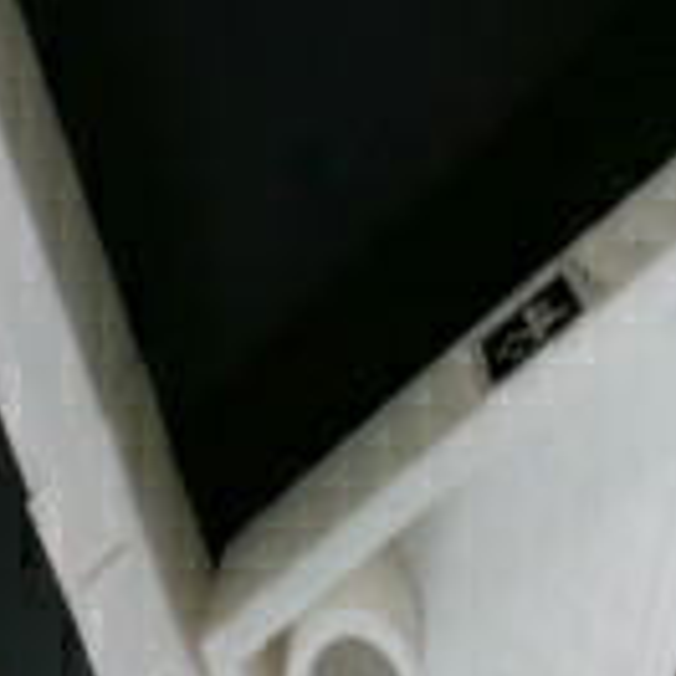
| real distance the point at [540, 402] to the point at [565, 668] | 5.2 cm |
| Distance (the point at [437, 606], the point at [494, 637]) | 1.5 cm |
| which nearer the point at [627, 284] or the point at [279, 489] | the point at [627, 284] |
| the point at [437, 606] depth estimate | 20.6 cm |
| sensor-to-point at [565, 668] distance | 20.7 cm |
| estimated depth of the point at [540, 402] | 17.4 cm |
| lens-to-point at [494, 637] distance | 20.6 cm |
| Euclidean the point at [279, 489]–the point at [627, 284] | 8.6 cm |
